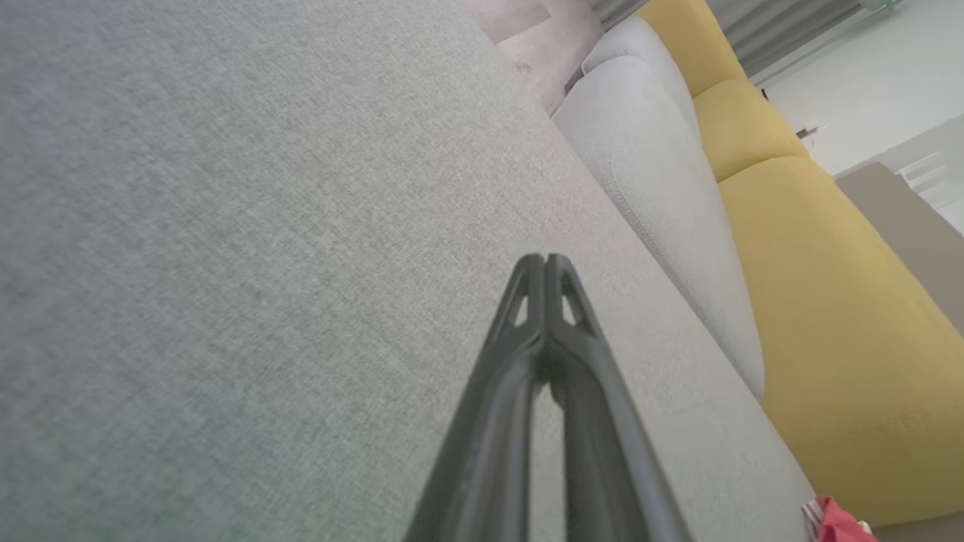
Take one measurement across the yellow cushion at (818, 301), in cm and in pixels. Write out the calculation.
Actual span ≈ 110.1 cm
Endpoints: (736, 174), (954, 511)
Span in the image = sqrt((954 - 736)^2 + (511 - 174)^2) = 401 px
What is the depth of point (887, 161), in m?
1.699
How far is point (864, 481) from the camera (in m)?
0.741
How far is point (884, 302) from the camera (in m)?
0.860
